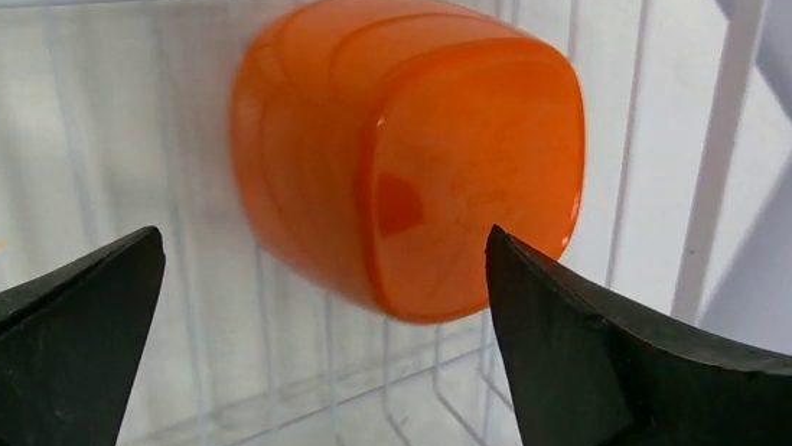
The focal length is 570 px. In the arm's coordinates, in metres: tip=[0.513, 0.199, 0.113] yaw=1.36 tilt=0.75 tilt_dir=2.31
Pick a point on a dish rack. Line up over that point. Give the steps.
Dish rack: pixel (49, 82)
Spot straight below the gripper: (220, 159)
Gap right in the image ≈ -0.058 m
Gap up in the image ≈ 0.035 m
Image right, in the arm's axes = (cos(yaw), sin(yaw)) = (cos(1.36), sin(1.36)) = (0.209, 0.978)
Image up, in the arm's axes = (-sin(yaw), cos(yaw)) = (-0.978, 0.209)
Move = gap right × image right + gap up × image up = -0.058 × (0.209, 0.978) + 0.035 × (-0.978, 0.209) = (-0.046, -0.049) m
Goal = tip + move = (0.513, 0.199) + (-0.046, -0.049) = (0.467, 0.150) m
Distance to move = √((-0.046)² + (-0.049)²) = 0.067 m
Already lined up (within 0.02 m)? 0.067 ≥ 0.02, so no
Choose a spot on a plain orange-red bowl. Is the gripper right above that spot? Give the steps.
Plain orange-red bowl: pixel (406, 124)
Spot straight below the gripper: (220, 159)
Gap right in the image ≈ 0.024 m
Gap up in the image ≈ 0.030 m
Image right, in the arm's axes = (cos(yaw), sin(yaw)) = (cos(1.36), sin(1.36)) = (0.209, 0.978)
Image up, in the arm's axes = (-sin(yaw), cos(yaw)) = (-0.978, 0.209)
Move = gap right × image right + gap up × image up = 0.024 × (0.209, 0.978) + 0.030 × (-0.978, 0.209) = (-0.024, 0.030) m
Goal = tip + move = (0.513, 0.199) + (-0.024, 0.030) = (0.489, 0.229) m
Distance to move = √((-0.024)² + 0.030²) = 0.038 m
Lined up (within 0.02 m)? 0.038 ≥ 0.02, so no
